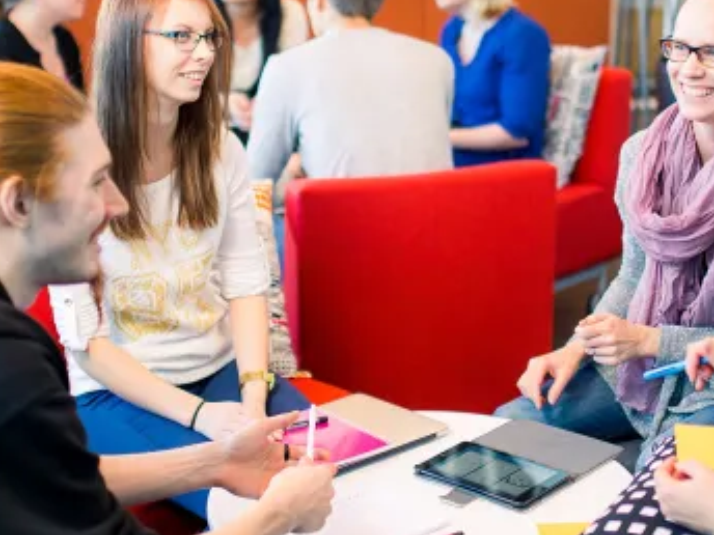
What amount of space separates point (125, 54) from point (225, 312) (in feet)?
1.78

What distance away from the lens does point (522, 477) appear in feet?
7.59

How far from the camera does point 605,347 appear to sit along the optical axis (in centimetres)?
259

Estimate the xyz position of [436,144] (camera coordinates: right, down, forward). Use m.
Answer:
(0.22, -0.35, 4.03)

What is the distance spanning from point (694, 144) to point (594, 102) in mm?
2159

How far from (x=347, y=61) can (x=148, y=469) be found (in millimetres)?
1998

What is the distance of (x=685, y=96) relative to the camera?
2.61 meters

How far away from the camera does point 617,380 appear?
2.76 metres

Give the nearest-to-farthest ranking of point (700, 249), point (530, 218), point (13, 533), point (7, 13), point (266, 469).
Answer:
point (13, 533) < point (266, 469) < point (700, 249) < point (530, 218) < point (7, 13)

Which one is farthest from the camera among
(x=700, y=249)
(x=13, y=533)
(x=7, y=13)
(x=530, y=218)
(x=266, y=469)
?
(x=7, y=13)

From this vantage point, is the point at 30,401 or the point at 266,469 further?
the point at 266,469

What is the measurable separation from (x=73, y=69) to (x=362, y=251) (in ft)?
6.51

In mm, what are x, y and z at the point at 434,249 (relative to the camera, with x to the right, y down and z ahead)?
(175, -40, 3235)

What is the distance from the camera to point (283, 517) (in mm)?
1940

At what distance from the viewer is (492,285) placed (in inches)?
132

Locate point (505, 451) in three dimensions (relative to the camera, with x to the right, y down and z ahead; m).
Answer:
(0.25, 0.31, 2.41)

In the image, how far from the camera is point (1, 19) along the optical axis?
452cm

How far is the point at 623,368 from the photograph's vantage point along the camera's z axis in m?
2.71

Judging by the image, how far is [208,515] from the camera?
2.31 metres

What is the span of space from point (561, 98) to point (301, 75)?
48.2 inches

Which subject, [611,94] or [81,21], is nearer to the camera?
[611,94]

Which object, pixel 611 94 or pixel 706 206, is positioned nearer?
pixel 706 206

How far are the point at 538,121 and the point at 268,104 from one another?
109 centimetres
